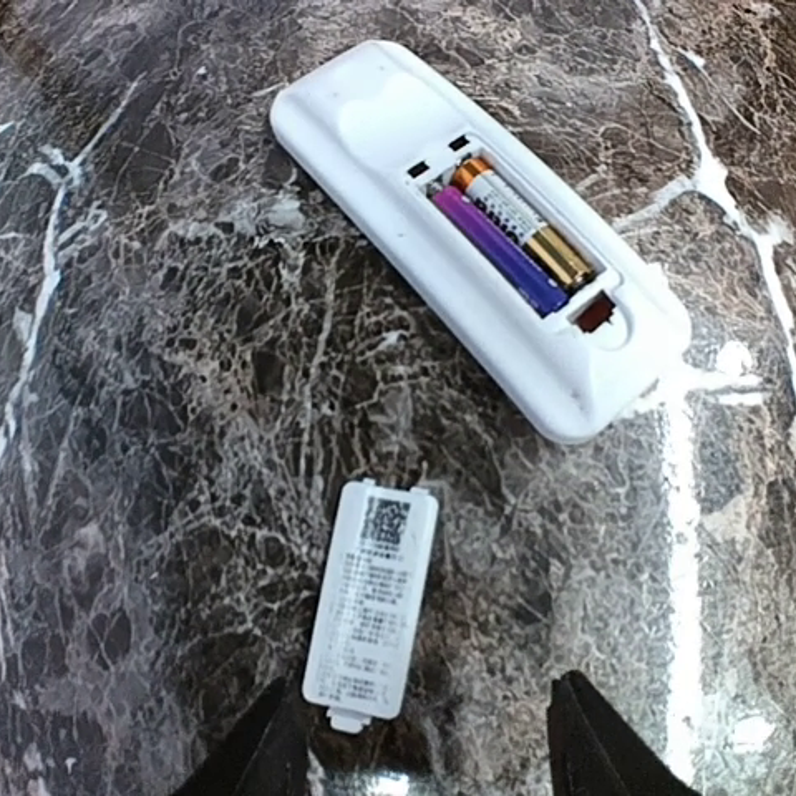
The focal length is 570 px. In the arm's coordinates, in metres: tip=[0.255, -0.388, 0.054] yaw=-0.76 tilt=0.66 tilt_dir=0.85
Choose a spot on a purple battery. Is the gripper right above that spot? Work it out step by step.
Purple battery: at (546, 297)
Where the gripper would land: (433, 657)
Offset right in the image ≈ 0.028 m
Offset up in the image ≈ 0.083 m
Image right, in the arm's axes = (cos(yaw), sin(yaw)) = (cos(-0.76), sin(-0.76)) = (0.725, -0.689)
Image up, in the arm's axes = (-sin(yaw), cos(yaw)) = (0.689, 0.725)
Move = offset right × image right + offset up × image up = 0.028 × (0.725, -0.689) + 0.083 × (0.689, 0.725) = (0.077, 0.041) m
Goal = tip + move = (0.255, -0.388) + (0.077, 0.041) = (0.332, -0.347) m
Length of the move = √(0.077² + 0.041²) = 0.087 m
Lined up (within 0.02 m)? 0.087 ≥ 0.02, so no
